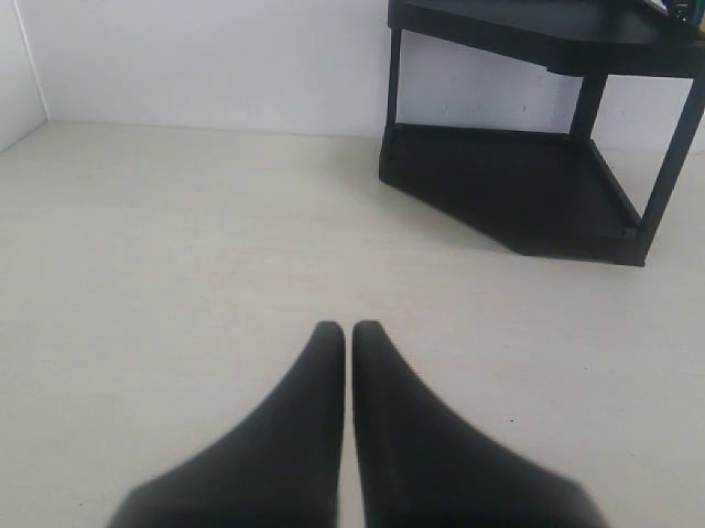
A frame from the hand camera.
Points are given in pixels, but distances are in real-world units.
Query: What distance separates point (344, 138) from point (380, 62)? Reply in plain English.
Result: Best guess: 10 centimeters.
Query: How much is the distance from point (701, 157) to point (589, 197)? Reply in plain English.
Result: It comes to 23 centimeters.
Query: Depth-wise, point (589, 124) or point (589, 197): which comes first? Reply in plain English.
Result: Point (589, 197).
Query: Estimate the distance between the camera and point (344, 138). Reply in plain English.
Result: The depth is 69 centimeters.
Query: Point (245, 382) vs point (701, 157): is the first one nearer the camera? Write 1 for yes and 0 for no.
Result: 1
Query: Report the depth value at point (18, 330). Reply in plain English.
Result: 39 centimeters or so.
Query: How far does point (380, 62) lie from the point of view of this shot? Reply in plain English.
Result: 64 centimeters.
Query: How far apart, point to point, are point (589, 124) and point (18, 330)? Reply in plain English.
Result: Close to 60 centimeters.
